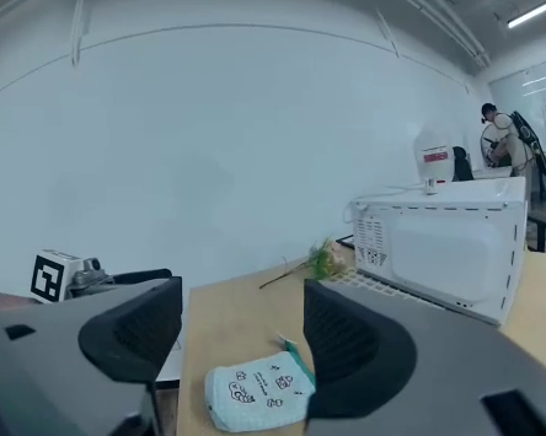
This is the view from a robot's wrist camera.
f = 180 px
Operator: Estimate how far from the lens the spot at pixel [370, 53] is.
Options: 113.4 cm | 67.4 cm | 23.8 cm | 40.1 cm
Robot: 113.4 cm
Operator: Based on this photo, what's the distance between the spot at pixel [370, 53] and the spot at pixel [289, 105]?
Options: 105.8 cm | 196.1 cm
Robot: 105.8 cm
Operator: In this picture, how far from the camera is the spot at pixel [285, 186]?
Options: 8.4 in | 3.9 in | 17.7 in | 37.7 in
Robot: 37.7 in
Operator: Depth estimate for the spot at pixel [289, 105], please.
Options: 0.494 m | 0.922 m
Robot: 0.922 m
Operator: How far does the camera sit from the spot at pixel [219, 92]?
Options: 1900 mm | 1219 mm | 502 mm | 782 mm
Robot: 782 mm
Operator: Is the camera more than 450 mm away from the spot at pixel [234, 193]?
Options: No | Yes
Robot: Yes
